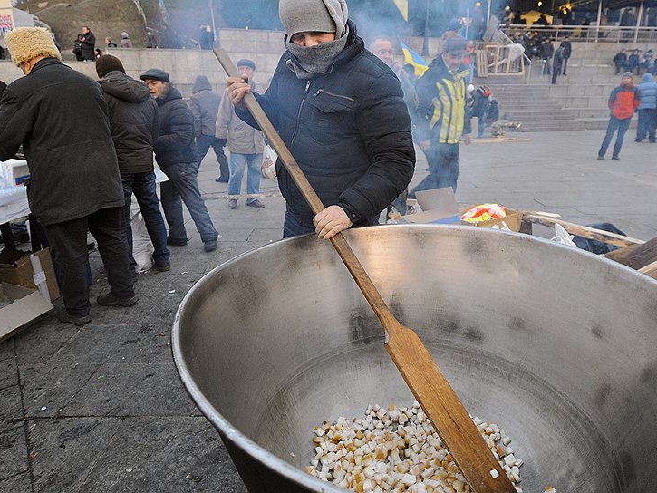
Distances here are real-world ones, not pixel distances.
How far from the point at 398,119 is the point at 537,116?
686 inches

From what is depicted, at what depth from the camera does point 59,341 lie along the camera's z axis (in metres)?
3.30

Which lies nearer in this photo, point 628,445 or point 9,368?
point 628,445

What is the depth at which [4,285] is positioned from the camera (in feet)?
11.9

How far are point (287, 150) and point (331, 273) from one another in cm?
59

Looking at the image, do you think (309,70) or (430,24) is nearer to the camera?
(309,70)

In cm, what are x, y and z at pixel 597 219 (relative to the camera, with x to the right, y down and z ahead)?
(328, -33, 568)

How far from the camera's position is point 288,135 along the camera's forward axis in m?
2.49

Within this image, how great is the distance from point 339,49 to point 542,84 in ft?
68.0

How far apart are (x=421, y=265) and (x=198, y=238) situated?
12.9 ft

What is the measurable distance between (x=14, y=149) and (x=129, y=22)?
31494 mm

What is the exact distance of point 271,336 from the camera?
188cm

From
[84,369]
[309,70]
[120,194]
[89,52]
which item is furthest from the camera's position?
[89,52]

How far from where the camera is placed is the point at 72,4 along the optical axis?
33066 mm

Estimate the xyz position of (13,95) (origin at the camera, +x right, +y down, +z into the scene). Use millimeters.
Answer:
(-2025, -968, 2978)

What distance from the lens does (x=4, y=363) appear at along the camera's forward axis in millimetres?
3024

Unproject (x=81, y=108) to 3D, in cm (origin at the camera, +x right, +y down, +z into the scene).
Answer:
(-169, -94, 316)

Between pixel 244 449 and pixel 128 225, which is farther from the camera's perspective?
pixel 128 225

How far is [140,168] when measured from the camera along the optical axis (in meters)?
4.24

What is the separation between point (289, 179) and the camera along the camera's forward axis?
2.50 metres

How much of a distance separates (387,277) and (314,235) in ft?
1.31

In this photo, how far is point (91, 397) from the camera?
2669 mm

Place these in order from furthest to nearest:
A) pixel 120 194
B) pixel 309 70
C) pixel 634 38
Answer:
pixel 634 38 > pixel 120 194 > pixel 309 70
